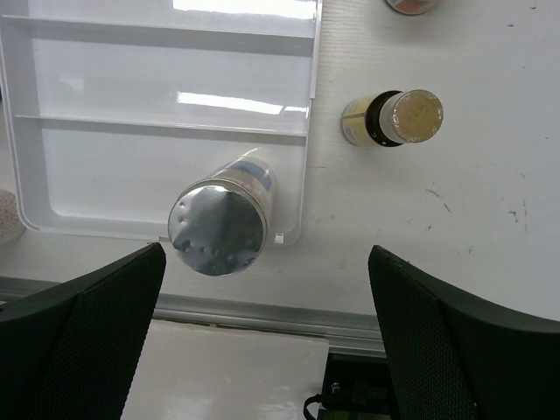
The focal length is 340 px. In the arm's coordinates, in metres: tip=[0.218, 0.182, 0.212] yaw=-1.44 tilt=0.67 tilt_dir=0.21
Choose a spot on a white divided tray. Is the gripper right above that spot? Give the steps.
White divided tray: at (133, 96)
Going straight down, the gripper lands at: (286, 188)
Offset right in the picture ≈ -0.148 m
Offset up in the picture ≈ 0.086 m
Picture right, in the arm's axes = (cos(yaw), sin(yaw)) = (cos(-1.44), sin(-1.44)) = (0.130, -0.991)
Picture up, in the arm's axes = (-sin(yaw), cos(yaw)) = (0.991, 0.130)
Move = offset right × picture right + offset up × picture up = -0.148 × (0.130, -0.991) + 0.086 × (0.991, 0.130) = (0.066, 0.158) m
Target = tip + move = (0.218, 0.182) + (0.066, 0.158) = (0.284, 0.340) m
Length of the move = √(0.066² + 0.158²) = 0.171 m
Lined up (within 0.02 m)? 0.171 ≥ 0.02, so no
